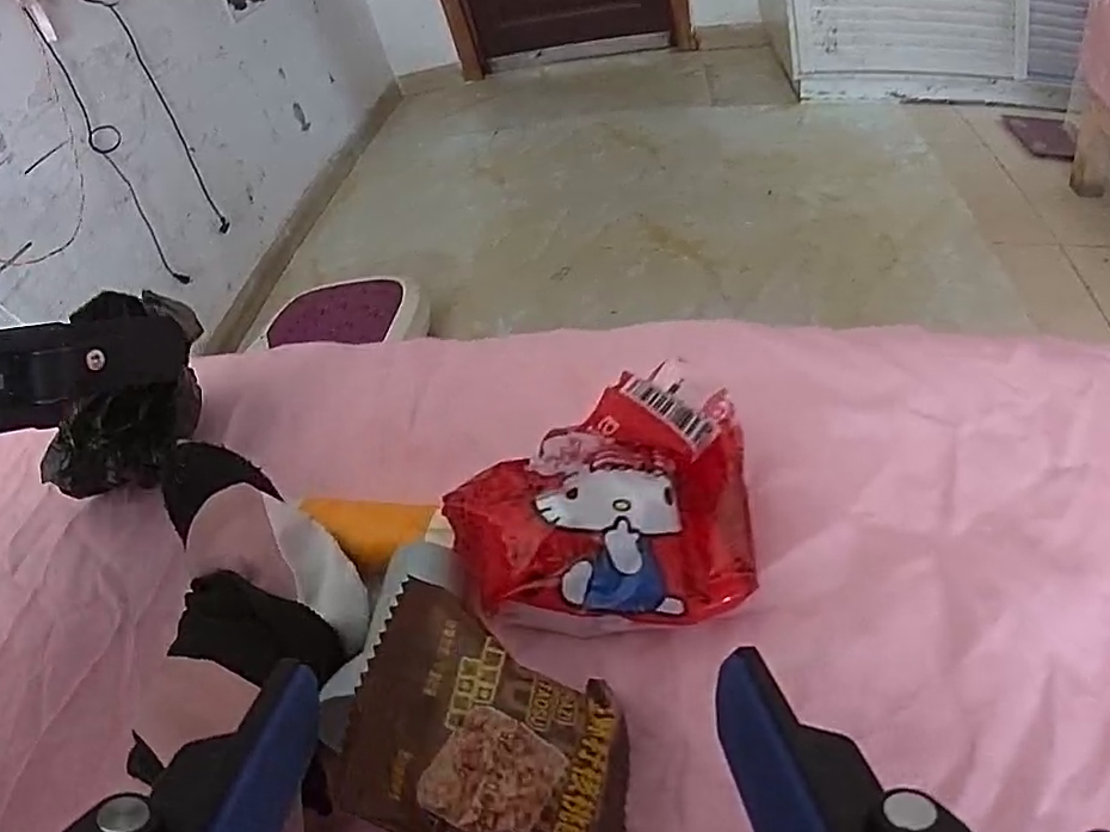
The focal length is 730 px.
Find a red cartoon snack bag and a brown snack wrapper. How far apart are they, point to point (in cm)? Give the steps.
Red cartoon snack bag: at (623, 525), depth ≈ 14.5 cm
Brown snack wrapper: at (463, 746), depth ≈ 11.9 cm
Difference across the image ≈ 4.7 cm
Depth difference = 14.5 − 11.9 = 2.6 cm
Total distance = √(difference across the image² + depth difference²) = √(4.7² + 2.6²) = 5.4 cm
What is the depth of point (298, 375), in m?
0.247
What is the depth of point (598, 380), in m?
0.208
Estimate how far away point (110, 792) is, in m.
0.159
